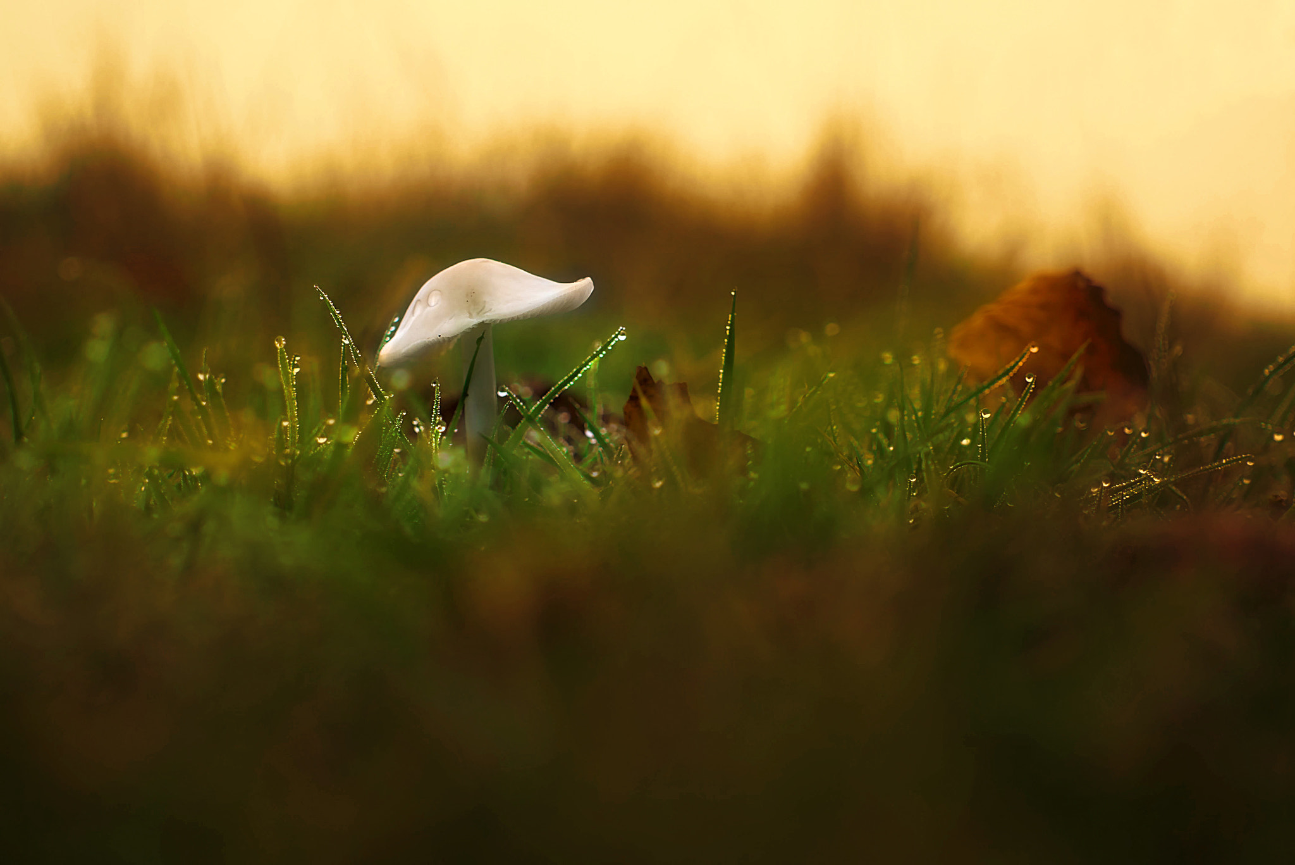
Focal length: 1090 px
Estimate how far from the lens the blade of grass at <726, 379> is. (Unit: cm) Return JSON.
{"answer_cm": 15.4}

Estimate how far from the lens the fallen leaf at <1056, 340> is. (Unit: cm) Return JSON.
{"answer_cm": 21.5}

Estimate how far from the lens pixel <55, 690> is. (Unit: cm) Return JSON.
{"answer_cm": 8.9}

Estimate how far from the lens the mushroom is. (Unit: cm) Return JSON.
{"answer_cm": 18.9}

